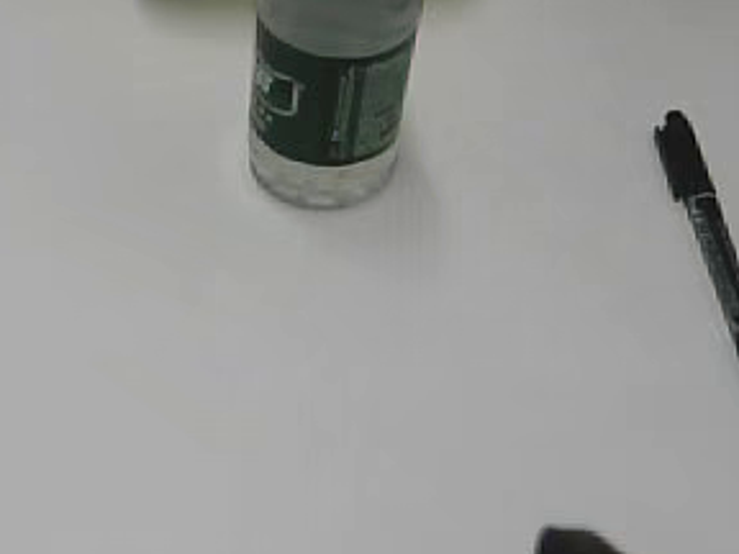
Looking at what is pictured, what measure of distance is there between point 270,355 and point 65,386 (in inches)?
2.87

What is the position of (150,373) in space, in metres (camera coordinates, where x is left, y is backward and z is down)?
(0.076, -0.432, 0.033)

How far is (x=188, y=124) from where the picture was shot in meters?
0.517

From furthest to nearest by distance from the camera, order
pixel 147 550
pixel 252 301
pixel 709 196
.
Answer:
pixel 709 196 → pixel 252 301 → pixel 147 550

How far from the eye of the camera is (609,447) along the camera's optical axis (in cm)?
43.6

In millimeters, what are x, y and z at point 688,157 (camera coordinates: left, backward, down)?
(-126, -524, -47)

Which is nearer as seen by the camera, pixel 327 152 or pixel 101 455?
pixel 101 455

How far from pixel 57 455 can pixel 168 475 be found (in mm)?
37

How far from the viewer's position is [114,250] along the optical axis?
1.534ft

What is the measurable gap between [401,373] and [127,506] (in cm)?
10.8

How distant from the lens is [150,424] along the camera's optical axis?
41.9cm

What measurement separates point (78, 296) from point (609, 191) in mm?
215

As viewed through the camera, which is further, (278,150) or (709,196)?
(709,196)

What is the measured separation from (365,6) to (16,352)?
0.554 feet

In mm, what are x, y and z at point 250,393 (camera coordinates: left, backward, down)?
(41, -432, 40)

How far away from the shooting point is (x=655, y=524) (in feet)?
1.374

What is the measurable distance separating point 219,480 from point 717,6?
0.345 metres

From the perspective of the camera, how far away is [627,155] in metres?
0.535

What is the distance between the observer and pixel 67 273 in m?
0.457

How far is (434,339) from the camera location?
0.458 m

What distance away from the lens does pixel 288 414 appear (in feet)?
1.405

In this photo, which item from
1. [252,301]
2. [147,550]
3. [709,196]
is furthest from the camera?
[709,196]

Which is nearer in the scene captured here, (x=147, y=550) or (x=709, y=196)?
(x=147, y=550)
